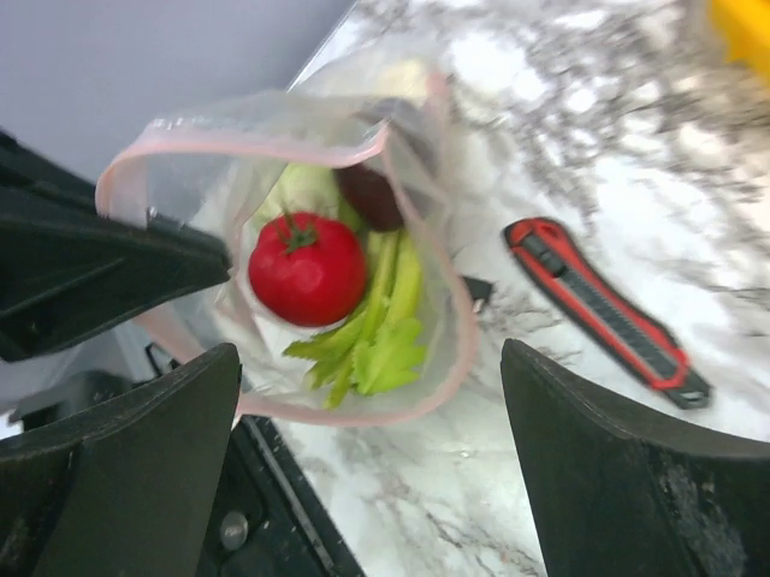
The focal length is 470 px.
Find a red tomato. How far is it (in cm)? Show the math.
Position in the image: (306, 261)
Endpoints: (253, 252), (365, 289)
Size in pixels = √((365 - 253)² + (289 - 252)²) = 118 px
Actual size ≈ 7.9 cm
Depth = focal length · actual size / size in pixels = 470 · 7.9 / 118 = 31.5 cm
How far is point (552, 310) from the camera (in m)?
0.318
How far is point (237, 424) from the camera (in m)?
0.418
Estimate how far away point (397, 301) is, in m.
0.311
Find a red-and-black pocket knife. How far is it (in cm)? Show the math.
Position in the image: (640, 343)
Endpoints: (515, 222), (703, 406)
Size in pixels = √((703 - 515)² + (406 - 222)²) = 263 px
Actual size ≈ 15.7 cm
Depth = focal length · actual size / size in pixels = 470 · 15.7 / 263 = 28.1 cm
